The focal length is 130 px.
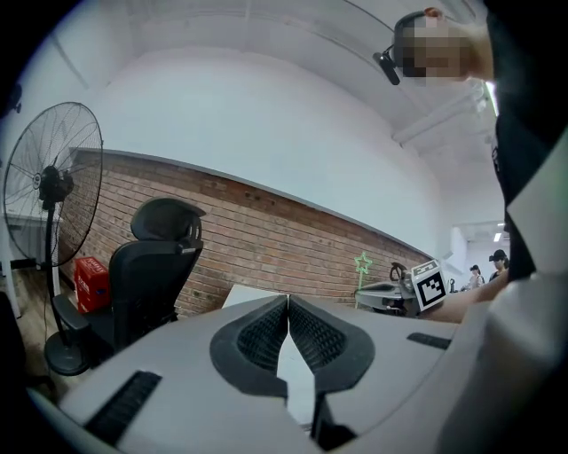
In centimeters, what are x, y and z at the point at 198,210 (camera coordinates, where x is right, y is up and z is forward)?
(-33.1, 6.5, 45.0)

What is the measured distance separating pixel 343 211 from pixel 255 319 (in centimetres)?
102.7

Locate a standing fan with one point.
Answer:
(49,195)

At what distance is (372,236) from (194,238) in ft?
4.76

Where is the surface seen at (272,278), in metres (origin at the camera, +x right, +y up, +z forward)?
(-0.102, -0.367, 0.923)

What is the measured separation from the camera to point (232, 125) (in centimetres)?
77.3

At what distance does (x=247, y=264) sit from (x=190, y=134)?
0.99m

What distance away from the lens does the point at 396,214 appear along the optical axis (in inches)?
46.54

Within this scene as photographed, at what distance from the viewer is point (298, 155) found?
35.30 inches

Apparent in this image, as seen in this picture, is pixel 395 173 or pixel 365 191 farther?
pixel 395 173

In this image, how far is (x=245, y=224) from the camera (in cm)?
89.8

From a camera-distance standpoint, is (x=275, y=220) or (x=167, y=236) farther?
(x=275, y=220)

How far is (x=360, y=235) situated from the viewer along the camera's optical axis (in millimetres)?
1182

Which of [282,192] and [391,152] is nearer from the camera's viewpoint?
[282,192]

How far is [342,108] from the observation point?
1.08 m

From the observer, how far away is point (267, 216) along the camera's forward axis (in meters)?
0.94

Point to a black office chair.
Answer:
(154, 265)

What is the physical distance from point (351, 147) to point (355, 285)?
1300 millimetres

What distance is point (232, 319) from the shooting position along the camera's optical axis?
2.48 inches
